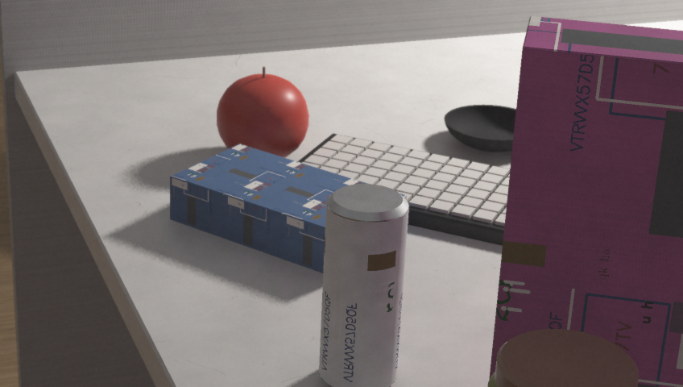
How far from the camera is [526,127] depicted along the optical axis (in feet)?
2.592

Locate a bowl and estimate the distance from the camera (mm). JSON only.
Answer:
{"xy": [482, 126], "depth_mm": 1405}

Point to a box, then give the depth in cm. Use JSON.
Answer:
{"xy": [258, 202], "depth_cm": 113.5}

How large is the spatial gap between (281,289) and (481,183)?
0.245 metres

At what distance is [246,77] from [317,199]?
0.197m

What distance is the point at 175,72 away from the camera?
1.527m

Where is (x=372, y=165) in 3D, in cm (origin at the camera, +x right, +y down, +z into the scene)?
(2.7, -2.5, 127.3)

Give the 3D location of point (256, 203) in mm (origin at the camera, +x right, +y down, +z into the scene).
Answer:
(-67, 8, 1134)

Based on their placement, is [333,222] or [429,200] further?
[429,200]

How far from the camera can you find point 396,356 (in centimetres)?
95.9

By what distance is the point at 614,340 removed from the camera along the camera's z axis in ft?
2.726

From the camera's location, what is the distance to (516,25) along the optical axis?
1.703m

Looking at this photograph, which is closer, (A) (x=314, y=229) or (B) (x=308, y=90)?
(A) (x=314, y=229)

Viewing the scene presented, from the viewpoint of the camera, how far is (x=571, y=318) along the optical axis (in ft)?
2.725

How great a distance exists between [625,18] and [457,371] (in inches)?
34.54

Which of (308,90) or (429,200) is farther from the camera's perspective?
(308,90)

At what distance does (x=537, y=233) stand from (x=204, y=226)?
1.384 feet

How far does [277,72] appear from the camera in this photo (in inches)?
60.69

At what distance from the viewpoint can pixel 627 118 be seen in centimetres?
77.7
